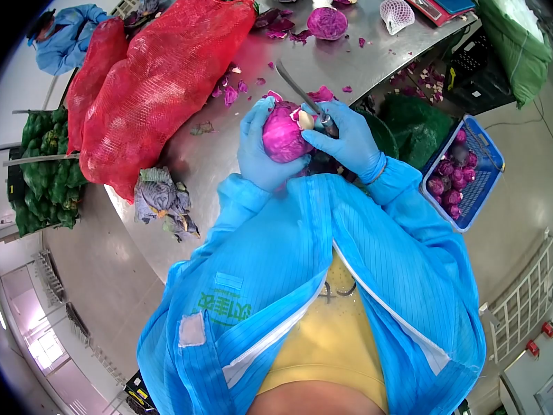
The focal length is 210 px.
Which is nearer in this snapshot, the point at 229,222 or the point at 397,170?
the point at 397,170

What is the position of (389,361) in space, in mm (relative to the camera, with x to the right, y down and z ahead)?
(87, 122, 118)

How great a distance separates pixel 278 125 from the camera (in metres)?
0.312

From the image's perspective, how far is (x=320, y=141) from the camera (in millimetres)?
294

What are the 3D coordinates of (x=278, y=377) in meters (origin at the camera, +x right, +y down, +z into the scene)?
(-0.002, 0.134, 0.129)

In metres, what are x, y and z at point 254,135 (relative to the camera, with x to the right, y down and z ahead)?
(-0.036, -0.111, 0.317)

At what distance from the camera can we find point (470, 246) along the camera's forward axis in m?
1.306

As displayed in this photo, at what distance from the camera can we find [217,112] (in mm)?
657

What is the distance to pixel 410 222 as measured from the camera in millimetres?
305

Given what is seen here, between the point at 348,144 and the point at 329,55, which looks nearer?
the point at 348,144

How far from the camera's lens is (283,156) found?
338 mm

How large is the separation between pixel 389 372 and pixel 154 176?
0.740 meters

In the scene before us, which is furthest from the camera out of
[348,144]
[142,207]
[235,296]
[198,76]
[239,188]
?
[142,207]

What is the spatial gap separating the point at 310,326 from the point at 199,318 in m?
0.094

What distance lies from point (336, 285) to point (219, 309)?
115mm

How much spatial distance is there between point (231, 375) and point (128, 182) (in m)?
0.886

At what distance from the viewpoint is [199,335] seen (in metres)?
0.130

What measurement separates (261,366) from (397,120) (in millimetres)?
1277

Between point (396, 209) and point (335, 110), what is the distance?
0.611 ft

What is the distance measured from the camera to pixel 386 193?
29.1 centimetres

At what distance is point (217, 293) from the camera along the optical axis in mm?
190

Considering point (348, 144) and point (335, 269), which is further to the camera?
point (348, 144)

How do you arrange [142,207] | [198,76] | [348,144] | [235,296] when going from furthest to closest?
[142,207], [198,76], [348,144], [235,296]
